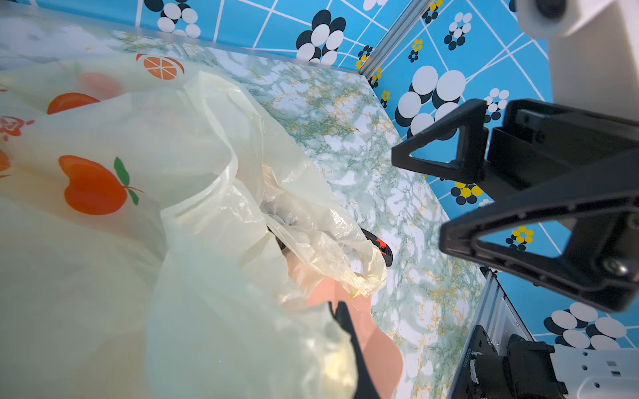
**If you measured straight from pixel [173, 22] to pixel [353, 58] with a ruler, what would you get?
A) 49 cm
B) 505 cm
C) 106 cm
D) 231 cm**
A

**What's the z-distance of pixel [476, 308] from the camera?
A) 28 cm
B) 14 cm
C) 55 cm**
C

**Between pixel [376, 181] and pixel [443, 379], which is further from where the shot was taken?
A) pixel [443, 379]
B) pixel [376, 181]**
B

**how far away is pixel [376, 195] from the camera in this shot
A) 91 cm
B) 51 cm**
B

